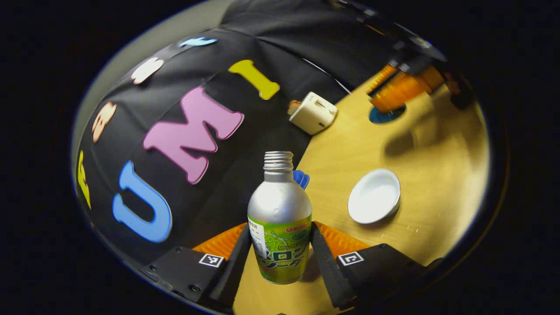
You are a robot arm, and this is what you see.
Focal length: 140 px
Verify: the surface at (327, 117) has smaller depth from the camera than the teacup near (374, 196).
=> no
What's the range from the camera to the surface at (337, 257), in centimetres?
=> ~6.7 centimetres
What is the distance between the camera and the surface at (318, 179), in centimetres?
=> ~40.4 centimetres
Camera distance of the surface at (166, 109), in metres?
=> ~0.432 metres
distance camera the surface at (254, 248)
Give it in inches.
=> ~4.7 inches
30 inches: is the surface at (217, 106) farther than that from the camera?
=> no
